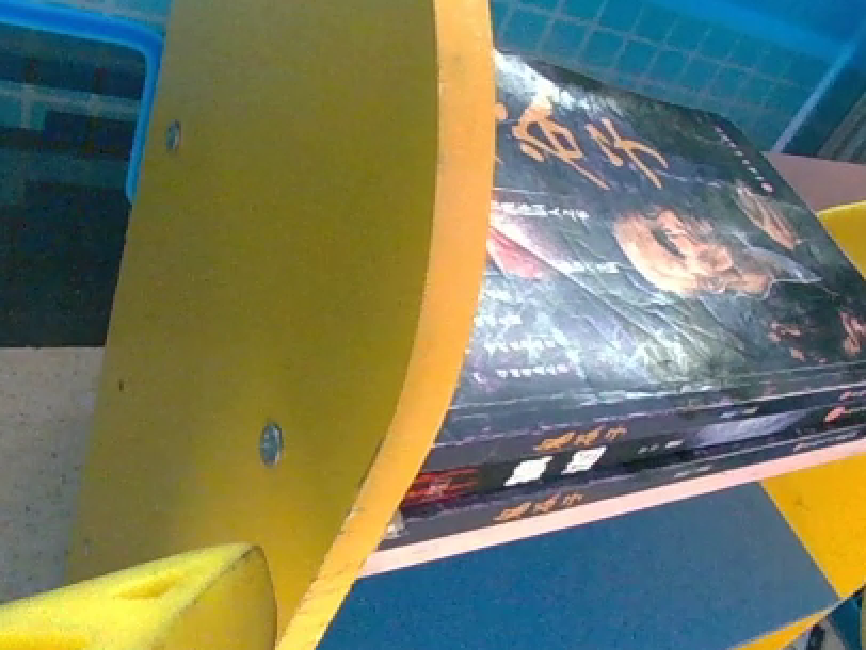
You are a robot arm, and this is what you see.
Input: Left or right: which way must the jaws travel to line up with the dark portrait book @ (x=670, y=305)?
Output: From the hand's current position, the dark portrait book @ (x=670, y=305) is to the right.
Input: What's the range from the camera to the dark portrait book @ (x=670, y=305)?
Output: The dark portrait book @ (x=670, y=305) lies at roughly 25.2 cm from the camera.
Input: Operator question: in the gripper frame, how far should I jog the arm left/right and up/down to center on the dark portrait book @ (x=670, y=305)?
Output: The sideways and vertical offset from the gripper's axis to the dark portrait book @ (x=670, y=305) is 3.1 cm to the right and 4.6 cm down.
